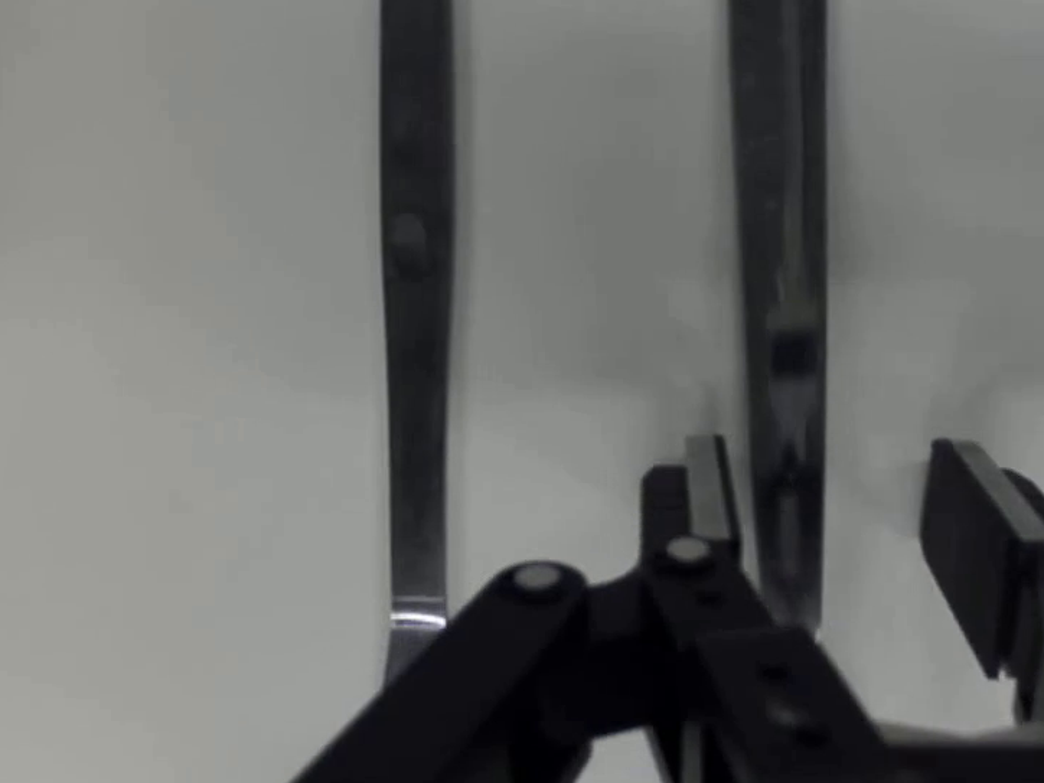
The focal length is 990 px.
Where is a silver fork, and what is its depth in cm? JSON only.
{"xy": [782, 201], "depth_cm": 15.9}
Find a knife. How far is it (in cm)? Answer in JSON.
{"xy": [417, 270], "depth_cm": 16.1}
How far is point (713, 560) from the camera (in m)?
0.122
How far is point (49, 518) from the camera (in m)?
0.168
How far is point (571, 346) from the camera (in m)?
0.164
